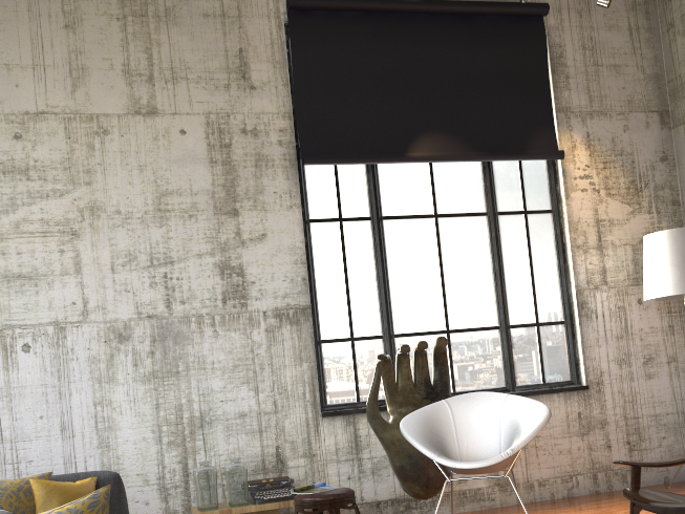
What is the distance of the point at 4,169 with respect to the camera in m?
7.24

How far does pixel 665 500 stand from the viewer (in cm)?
501

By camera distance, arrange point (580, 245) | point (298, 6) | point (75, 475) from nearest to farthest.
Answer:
point (75, 475) < point (298, 6) < point (580, 245)

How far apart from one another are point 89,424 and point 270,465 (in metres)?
1.46

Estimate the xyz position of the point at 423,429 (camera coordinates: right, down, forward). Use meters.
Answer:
(0.57, 1.23, 6.53)

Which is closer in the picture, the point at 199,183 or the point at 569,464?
the point at 199,183

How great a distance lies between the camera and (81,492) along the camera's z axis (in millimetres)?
4553

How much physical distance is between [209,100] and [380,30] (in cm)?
166

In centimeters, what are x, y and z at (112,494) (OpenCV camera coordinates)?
(-119, 123, 472)

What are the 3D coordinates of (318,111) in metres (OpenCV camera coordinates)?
(-0.21, -1.23, 8.06)

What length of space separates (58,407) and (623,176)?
549 cm

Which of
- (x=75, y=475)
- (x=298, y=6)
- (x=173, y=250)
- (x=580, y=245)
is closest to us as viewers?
(x=75, y=475)

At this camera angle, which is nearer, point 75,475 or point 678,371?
point 75,475

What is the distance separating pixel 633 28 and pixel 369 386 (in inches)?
171

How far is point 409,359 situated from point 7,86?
12.5 ft

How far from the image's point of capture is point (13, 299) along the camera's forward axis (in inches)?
279

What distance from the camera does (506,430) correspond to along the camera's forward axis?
6.60 meters

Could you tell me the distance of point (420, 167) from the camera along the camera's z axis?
8379mm

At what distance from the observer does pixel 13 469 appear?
6.88m

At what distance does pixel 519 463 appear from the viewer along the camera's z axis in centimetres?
807

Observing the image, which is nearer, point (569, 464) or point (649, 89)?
point (569, 464)

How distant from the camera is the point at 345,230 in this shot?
8075 mm

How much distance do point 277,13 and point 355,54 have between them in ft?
2.43
